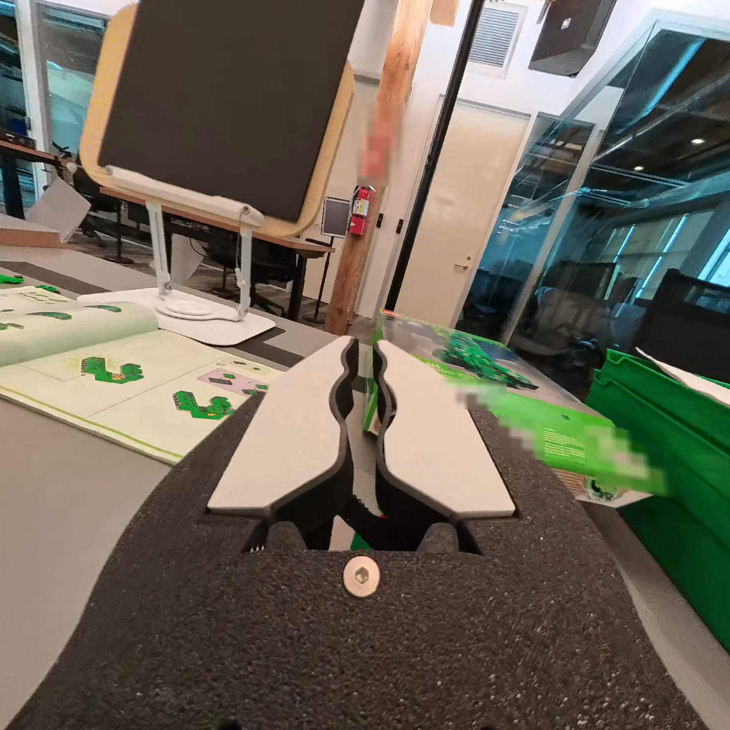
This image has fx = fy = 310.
Prompt: Please report the distance between the lens and point (319, 645). Measure in cm. Say it as you would aloud.
Response: four centimetres

Prompt: Give me the depth of point (289, 69). Measure in cm. Say it as you would aloud.
Response: thirty-seven centimetres

Prompt: So how far away from us is point (616, 151) in this picture (cm)? Say it as you would aloud.
Response: three hundred forty-five centimetres

Prompt: Point (3, 45) or point (501, 177), farther from camera?
Response: point (3, 45)

Prompt: Is point (667, 150) further away from the camera than point (637, 554)? Reply YES or NO.
Response: YES

Prompt: Give an estimate of the distance between point (3, 45) and point (637, 554). Measure in cm. Say it as you would aloud.
Response: seven hundred thirty-six centimetres

Prompt: Tell me how far it is between point (289, 69) and point (667, 150). Measure in cm. Say it as you would aloud.
Response: five hundred two centimetres

